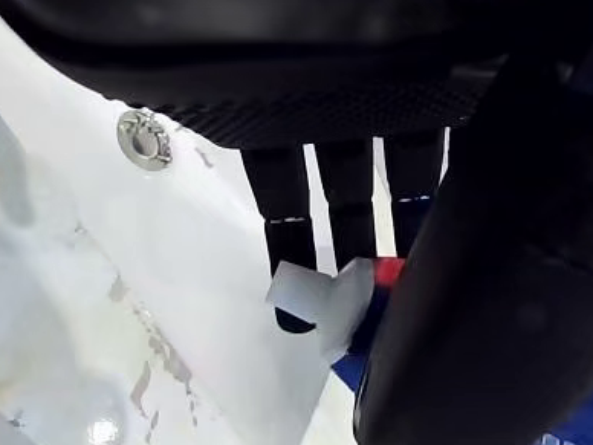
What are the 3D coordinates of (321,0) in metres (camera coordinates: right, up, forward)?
(0.003, 0.022, 0.049)

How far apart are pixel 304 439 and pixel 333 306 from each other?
1.031ft

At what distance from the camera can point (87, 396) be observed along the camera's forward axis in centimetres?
24.1

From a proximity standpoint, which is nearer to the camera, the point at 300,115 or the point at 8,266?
the point at 300,115

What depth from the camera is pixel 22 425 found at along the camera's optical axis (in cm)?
21.7

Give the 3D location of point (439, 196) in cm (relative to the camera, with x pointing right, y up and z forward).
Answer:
(1.8, 0.3, 5.6)

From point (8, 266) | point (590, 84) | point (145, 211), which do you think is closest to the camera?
point (590, 84)

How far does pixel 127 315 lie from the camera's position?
0.272 m

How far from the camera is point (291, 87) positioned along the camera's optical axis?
66mm

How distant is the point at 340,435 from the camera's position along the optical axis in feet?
1.398

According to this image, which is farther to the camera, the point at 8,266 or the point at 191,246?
the point at 191,246

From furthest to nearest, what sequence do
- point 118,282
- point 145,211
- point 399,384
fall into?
1. point 145,211
2. point 118,282
3. point 399,384

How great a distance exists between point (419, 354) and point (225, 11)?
0.154ft

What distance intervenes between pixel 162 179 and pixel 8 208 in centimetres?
26.1

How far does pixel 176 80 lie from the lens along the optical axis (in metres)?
0.068

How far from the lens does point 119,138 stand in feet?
1.521

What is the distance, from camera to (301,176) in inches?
5.47

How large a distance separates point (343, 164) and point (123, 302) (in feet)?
0.592

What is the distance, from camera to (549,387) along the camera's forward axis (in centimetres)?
5.3

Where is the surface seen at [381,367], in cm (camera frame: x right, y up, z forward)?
(1.3, -2.3, 7.0)

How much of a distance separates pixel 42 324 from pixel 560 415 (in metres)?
0.230

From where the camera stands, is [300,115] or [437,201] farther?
[300,115]
